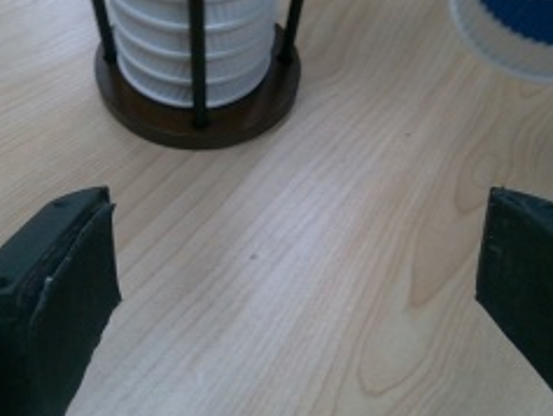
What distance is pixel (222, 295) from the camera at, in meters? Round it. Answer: 0.21 m.
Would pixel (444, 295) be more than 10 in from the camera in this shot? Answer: No.
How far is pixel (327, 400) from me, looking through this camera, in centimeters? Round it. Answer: 19 cm.
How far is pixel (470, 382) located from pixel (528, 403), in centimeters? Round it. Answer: 2 cm.
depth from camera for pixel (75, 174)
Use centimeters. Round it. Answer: 23 cm.
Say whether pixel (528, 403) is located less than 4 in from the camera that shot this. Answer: No.
